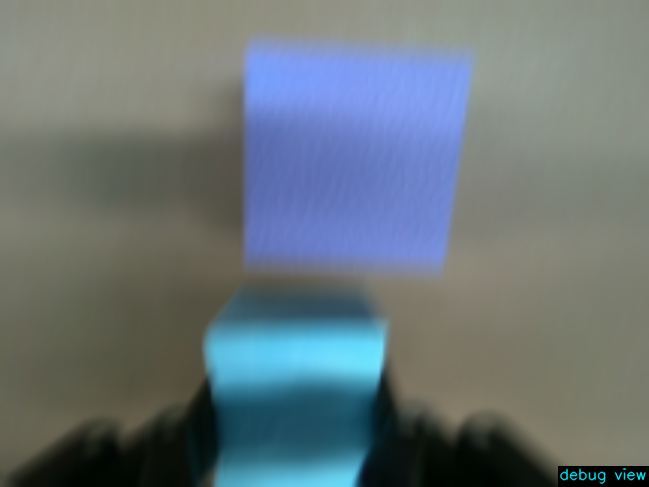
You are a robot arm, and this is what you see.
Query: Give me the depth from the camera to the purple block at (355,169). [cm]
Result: 10.5
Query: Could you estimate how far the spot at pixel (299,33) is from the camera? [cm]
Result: 15.0
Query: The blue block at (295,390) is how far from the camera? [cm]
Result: 12.9
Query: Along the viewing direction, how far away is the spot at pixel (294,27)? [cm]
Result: 14.9
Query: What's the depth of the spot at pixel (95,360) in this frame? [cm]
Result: 18.8
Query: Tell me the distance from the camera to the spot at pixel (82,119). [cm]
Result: 15.6
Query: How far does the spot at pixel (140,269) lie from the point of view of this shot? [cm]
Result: 17.5
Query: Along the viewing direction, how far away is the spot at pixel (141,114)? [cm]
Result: 15.6
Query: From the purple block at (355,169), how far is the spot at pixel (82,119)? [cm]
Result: 12.1
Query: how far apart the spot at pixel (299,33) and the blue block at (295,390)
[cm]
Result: 13.0
